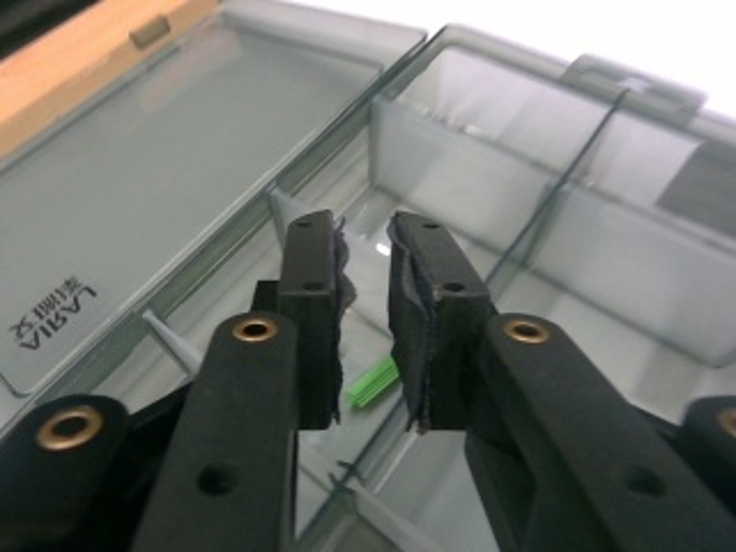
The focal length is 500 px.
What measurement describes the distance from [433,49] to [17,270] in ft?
0.564

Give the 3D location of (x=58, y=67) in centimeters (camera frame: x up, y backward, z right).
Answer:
(11.9, -27.0, -17.7)

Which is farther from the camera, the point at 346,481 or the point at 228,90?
the point at 228,90

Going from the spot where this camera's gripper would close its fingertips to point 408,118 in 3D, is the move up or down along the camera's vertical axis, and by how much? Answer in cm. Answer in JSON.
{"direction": "up", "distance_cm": 4.5}

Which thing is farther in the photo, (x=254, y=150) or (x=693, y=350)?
(x=254, y=150)

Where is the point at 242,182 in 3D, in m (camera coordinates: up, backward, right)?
(0.037, -0.195, -0.050)

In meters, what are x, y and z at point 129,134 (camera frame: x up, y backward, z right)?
(0.062, -0.211, -0.105)

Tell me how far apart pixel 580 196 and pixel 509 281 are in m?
0.040

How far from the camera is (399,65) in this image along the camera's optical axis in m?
0.170

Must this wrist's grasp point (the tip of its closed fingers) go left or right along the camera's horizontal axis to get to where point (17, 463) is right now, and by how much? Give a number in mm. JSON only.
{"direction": "left", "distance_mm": 35}

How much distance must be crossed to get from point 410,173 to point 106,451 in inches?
5.53

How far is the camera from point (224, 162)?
0.662 feet

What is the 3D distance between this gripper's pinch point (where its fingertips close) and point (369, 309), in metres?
0.056

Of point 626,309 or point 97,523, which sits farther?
point 626,309

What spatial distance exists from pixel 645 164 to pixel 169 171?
177 mm

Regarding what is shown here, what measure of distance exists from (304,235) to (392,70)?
9.4 centimetres

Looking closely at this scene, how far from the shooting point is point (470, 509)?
0.443 feet

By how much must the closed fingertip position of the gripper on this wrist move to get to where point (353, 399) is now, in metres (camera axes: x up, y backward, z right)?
(-0.041, -0.040, -0.001)

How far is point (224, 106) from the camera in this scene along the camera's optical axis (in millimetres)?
220

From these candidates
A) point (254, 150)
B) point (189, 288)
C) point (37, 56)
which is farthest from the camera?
point (37, 56)

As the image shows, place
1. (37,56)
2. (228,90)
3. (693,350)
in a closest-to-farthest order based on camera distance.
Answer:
(693,350) → (228,90) → (37,56)

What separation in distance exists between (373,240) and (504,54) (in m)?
0.080

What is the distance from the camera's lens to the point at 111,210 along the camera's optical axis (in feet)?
0.619

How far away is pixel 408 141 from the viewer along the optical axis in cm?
16.5

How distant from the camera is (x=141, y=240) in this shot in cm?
17.9

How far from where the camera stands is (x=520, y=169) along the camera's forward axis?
146 mm

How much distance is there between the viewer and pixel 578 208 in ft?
0.470
